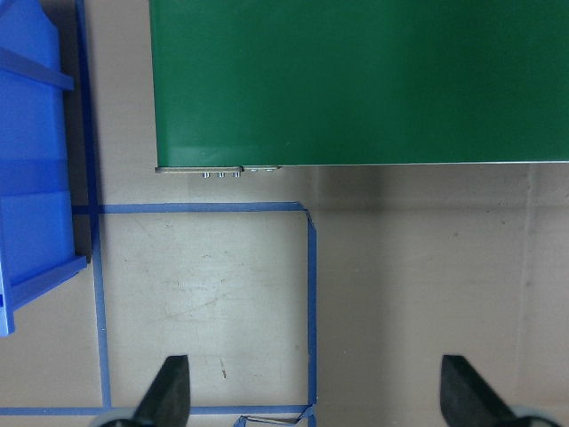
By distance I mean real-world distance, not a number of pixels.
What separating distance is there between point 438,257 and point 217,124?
0.924ft

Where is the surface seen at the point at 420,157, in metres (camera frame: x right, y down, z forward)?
(0.123, -0.053, 0.377)

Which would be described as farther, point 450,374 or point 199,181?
point 199,181

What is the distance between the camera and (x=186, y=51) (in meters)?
0.366

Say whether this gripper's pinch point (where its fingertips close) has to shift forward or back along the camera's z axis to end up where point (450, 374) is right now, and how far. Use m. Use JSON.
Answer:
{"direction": "back", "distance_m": 0.024}

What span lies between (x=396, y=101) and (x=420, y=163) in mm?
60

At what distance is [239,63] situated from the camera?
36.8cm

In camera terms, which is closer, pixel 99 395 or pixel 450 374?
pixel 450 374

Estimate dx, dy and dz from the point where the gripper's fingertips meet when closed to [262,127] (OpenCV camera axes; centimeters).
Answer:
(-3.4, -13.7, 21.5)

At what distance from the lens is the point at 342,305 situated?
18.49 inches

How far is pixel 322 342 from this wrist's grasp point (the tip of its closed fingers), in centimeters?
32.9

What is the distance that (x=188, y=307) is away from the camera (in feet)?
1.537

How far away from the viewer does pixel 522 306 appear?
471 millimetres

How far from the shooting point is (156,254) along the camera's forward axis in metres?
0.460

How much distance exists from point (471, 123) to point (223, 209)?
262mm

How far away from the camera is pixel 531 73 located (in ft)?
1.215

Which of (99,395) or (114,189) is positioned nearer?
(114,189)

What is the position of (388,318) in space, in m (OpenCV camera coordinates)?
(0.116, 0.118, 0.472)

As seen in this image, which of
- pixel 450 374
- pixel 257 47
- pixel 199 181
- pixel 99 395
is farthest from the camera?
pixel 99 395

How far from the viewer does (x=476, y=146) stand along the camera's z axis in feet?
1.236

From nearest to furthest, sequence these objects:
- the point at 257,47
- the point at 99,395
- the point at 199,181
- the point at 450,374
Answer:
the point at 450,374 < the point at 257,47 < the point at 199,181 < the point at 99,395

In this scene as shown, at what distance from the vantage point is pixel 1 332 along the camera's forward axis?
1.061 ft

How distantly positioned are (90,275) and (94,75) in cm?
21.8

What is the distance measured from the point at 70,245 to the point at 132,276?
0.072 metres

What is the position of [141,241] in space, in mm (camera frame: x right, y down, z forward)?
(-161, 29, 458)

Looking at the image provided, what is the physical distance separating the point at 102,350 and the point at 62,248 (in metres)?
0.131

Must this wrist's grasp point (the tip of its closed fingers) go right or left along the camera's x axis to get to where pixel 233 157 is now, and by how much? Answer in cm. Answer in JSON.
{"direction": "left", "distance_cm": 6.1}
